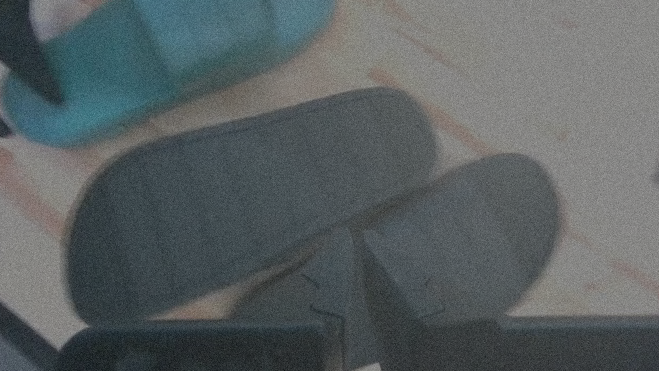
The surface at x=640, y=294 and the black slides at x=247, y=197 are 30 cm apart.
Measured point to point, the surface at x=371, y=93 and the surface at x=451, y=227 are 10 cm apart.
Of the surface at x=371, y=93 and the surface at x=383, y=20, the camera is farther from the surface at x=383, y=20.
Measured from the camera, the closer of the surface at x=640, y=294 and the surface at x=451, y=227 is the surface at x=451, y=227.
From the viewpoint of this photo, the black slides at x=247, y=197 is 21 cm away.
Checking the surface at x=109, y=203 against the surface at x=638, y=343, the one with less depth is the surface at x=638, y=343.
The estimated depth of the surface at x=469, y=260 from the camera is 20 cm.
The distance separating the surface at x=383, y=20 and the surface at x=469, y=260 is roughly 20 cm.
